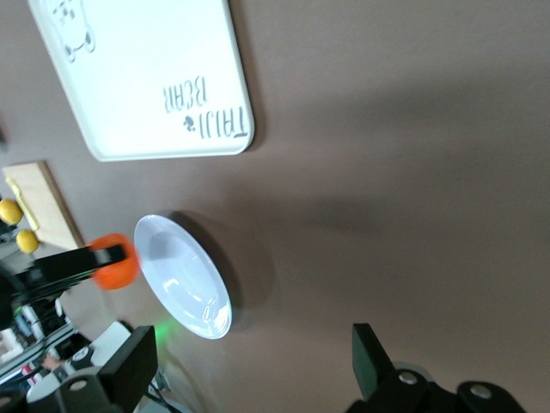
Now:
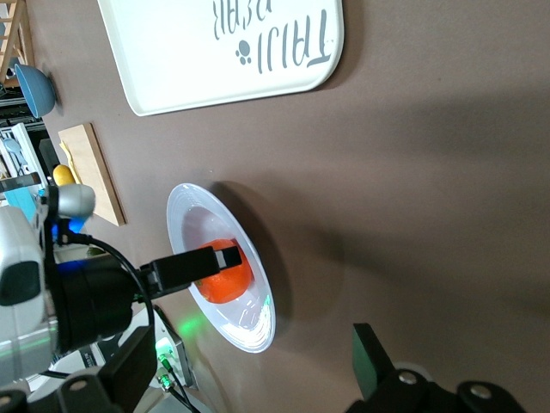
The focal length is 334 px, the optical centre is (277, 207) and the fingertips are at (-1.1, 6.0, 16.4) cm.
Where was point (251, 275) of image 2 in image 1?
[209, 279]
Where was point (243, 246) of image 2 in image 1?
[200, 256]
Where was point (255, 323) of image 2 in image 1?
[216, 315]
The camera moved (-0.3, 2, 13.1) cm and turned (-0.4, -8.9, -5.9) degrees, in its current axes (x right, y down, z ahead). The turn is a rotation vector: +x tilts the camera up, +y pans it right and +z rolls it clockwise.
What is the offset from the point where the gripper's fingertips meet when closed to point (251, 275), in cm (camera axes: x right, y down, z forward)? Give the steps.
Match in image 1: (209, 279)
Lens distortion: small
Corrected for the turn = (209, 279) rotated by (0.4, 8.9, 5.9) degrees = (255, 271)
Disparity in x = 255 - 251 = 4 px, too small to triangulate
Depth by eye ≈ 38.0 cm
Right of the camera = (x - centre x) · depth / focal length = (251 - 277) · 38.0 / 334 = -3.0 cm
Down from the camera = (y - centre y) · depth / focal length = (275 - 207) · 38.0 / 334 = 7.7 cm
From the fingertips = (right, down, depth) - fingertips = (-3.0, 7.7, 38.0) - (-1.1, 6.0, 16.4) = (-1.9, 1.7, 21.6) cm
If I closed now, would that point be between the fingertips? no
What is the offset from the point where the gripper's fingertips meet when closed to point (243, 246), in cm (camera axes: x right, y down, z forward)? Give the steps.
Match in image 1: (200, 256)
Lens distortion: small
Corrected for the turn = (200, 256) rotated by (0.4, 8.9, 5.9) degrees = (249, 247)
Disparity in x = 249 - 243 = 6 px, too small to triangulate
Depth by eye ≈ 33.3 cm
Right of the camera = (x - centre x) · depth / focal length = (243 - 277) · 33.3 / 334 = -3.4 cm
Down from the camera = (y - centre y) · depth / focal length = (246 - 207) · 33.3 / 334 = 3.9 cm
From the fingertips = (right, down, depth) - fingertips = (-3.4, 3.9, 33.3) - (-1.1, 6.0, 16.4) = (-2.3, -2.1, 16.9) cm
If I closed now, would that point be between the fingertips? no
